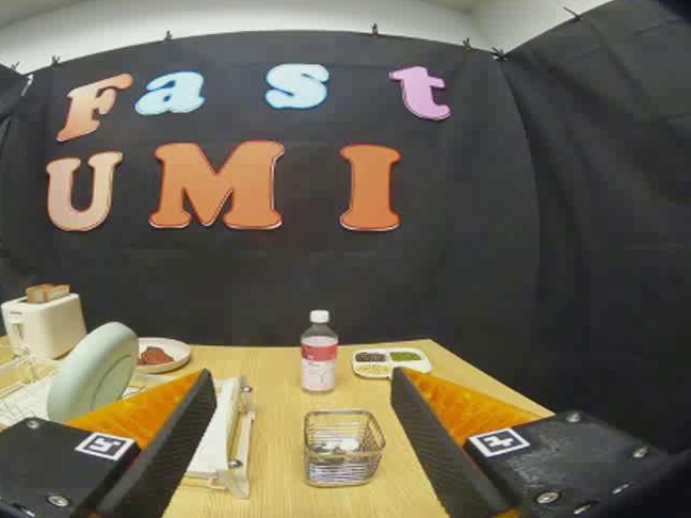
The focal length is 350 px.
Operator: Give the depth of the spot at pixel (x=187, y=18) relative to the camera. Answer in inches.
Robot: approx. 33.8 in
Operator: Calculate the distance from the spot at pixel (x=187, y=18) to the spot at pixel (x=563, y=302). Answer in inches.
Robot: approx. 63.0 in
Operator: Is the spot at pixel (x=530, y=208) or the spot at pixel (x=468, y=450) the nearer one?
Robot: the spot at pixel (x=468, y=450)
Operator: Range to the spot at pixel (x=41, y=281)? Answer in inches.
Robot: approx. 29.2 in
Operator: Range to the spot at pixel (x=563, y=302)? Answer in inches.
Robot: approx. 33.1 in
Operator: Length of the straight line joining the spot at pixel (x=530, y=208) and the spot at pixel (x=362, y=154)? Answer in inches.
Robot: approx. 20.9 in
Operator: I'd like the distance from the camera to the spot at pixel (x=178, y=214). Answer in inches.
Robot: approx. 31.5 in
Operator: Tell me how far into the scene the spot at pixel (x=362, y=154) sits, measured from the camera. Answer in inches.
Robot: approx. 33.9 in
